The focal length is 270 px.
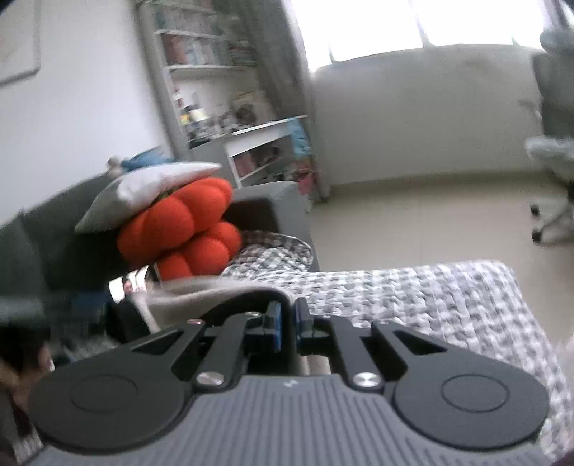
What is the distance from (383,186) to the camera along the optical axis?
2.08 meters

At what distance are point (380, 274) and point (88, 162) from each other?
128.3 cm

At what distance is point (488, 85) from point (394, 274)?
6.428 ft

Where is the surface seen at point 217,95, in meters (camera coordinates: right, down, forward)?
(-0.542, -1.082, 1.775)

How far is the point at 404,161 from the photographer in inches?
75.89

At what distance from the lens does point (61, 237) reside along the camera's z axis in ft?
2.18

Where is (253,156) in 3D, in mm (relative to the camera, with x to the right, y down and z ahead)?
(-262, -590, 1888)

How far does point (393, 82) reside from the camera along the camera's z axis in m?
1.66

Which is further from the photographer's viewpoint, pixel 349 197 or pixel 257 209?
pixel 349 197

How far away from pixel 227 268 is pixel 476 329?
1.838 ft

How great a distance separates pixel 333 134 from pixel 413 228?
1.08 metres

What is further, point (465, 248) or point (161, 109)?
point (161, 109)

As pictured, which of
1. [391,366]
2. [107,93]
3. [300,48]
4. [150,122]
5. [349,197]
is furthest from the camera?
[349,197]

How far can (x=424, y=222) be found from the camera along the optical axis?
56.19 inches

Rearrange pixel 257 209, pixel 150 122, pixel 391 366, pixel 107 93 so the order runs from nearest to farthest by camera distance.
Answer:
pixel 391 366, pixel 257 209, pixel 107 93, pixel 150 122

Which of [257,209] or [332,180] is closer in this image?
[257,209]

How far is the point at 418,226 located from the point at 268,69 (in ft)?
5.34

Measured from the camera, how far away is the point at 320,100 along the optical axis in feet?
6.43

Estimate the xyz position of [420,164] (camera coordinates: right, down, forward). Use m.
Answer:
(1.047, -0.579, 1.882)

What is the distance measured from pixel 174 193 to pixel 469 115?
6.694 ft

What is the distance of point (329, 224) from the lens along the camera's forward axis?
5.945ft

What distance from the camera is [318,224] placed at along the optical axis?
1.85 m

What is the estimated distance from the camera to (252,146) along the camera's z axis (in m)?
1.45
